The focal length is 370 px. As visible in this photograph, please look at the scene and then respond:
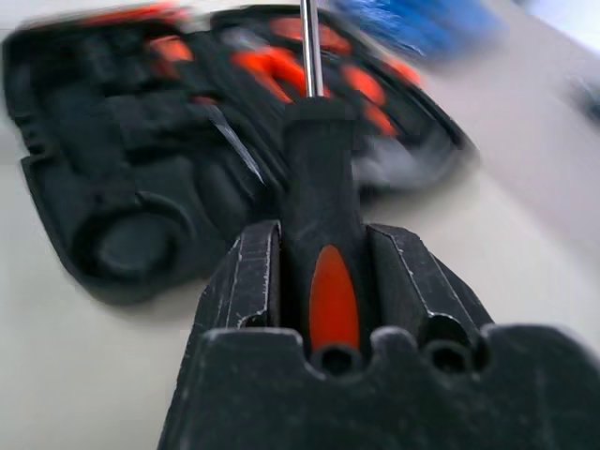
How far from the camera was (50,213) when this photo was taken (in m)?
0.188

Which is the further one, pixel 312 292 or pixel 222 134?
pixel 222 134

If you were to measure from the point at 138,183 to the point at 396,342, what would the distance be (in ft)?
0.629

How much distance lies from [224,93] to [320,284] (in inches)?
9.13

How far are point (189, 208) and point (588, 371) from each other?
186 millimetres

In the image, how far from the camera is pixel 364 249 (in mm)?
91

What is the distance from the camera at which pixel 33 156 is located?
0.207 meters

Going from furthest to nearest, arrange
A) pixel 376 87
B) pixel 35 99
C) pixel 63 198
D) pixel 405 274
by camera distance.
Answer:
pixel 376 87
pixel 35 99
pixel 63 198
pixel 405 274

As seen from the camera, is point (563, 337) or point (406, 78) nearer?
point (563, 337)

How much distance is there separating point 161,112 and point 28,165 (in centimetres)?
8.9

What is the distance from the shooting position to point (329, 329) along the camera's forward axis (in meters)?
0.074

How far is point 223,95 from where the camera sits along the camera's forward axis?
0.276 m

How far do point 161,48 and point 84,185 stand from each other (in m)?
0.154

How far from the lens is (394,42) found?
39.5cm

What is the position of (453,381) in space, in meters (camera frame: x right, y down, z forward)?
(0.023, 0.024, 0.054)

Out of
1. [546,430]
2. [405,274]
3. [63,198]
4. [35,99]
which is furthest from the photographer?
[35,99]

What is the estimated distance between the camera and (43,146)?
0.704 feet

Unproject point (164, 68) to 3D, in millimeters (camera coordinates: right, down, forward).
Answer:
(-102, -120, 290)

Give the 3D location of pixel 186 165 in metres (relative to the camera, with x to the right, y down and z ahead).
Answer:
(-0.067, -0.035, 0.229)

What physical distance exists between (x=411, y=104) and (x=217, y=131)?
0.165 metres

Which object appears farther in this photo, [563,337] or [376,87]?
[376,87]

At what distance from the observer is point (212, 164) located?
9.27 inches

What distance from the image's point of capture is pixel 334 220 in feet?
0.302
